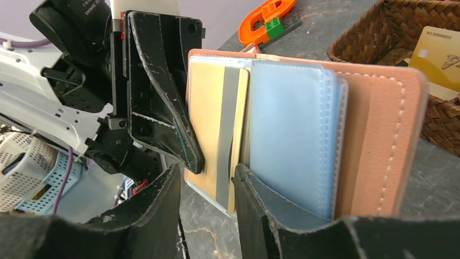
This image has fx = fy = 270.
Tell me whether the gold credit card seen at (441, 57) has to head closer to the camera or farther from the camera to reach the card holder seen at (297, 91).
Closer
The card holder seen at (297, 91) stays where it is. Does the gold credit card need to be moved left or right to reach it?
Left
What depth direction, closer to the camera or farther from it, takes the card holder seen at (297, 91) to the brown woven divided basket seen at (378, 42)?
Farther
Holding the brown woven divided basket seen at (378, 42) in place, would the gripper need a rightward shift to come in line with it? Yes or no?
Yes
